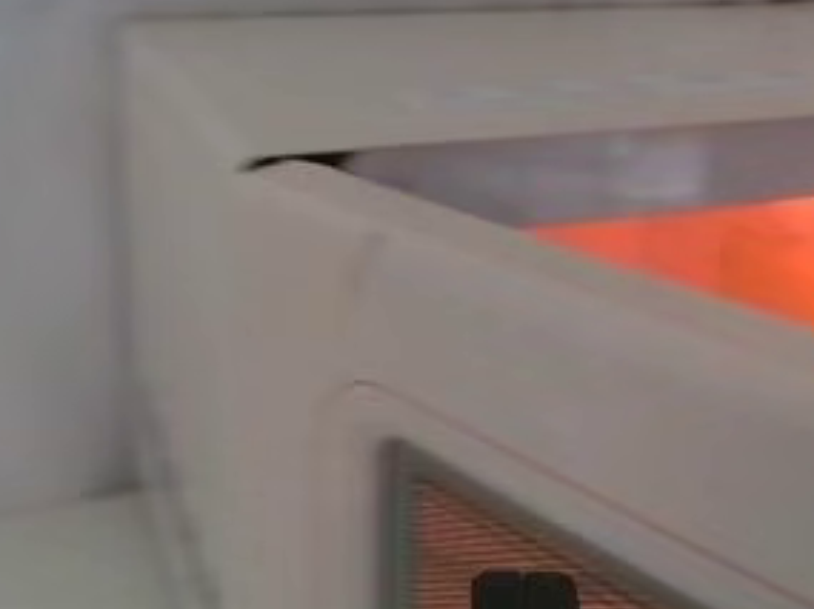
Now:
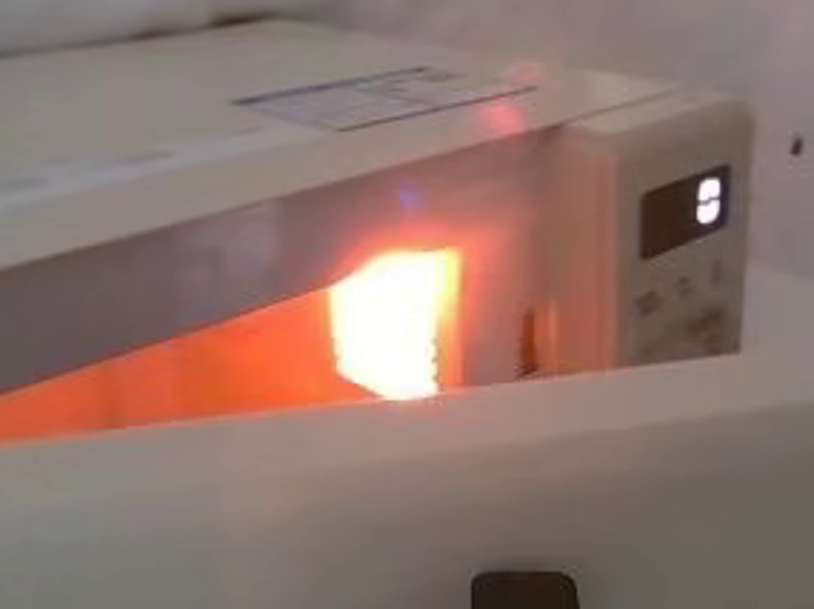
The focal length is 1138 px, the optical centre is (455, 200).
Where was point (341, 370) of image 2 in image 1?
out of view
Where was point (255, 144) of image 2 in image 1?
out of view
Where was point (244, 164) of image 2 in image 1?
out of view
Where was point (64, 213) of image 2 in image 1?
[756, 98]
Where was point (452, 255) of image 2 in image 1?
out of view
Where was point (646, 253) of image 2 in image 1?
out of view
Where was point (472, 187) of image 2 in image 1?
out of view
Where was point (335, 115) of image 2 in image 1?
out of view
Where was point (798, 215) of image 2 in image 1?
out of view
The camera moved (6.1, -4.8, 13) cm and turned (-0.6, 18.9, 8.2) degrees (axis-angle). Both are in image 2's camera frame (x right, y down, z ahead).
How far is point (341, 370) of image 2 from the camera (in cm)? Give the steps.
In image 1: out of view, so can't triangulate
Depth ≈ 42.1 cm
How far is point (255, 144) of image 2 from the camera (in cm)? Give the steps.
In image 1: out of view, so can't triangulate
Depth ≈ 34.1 cm
